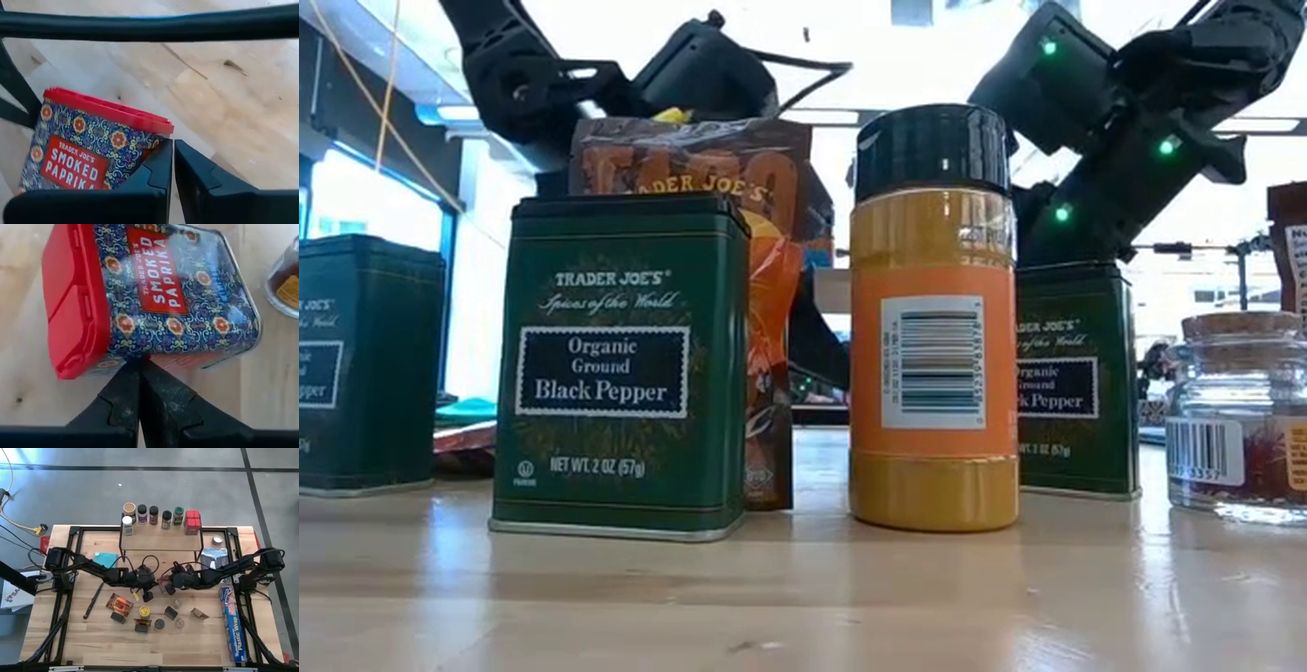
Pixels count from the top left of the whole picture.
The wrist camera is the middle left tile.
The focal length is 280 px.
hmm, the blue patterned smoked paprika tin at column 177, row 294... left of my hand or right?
Right
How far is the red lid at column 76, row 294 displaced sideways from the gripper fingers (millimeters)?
22 mm to the left
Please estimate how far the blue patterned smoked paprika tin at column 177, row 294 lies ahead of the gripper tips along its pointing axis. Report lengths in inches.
0.4 in
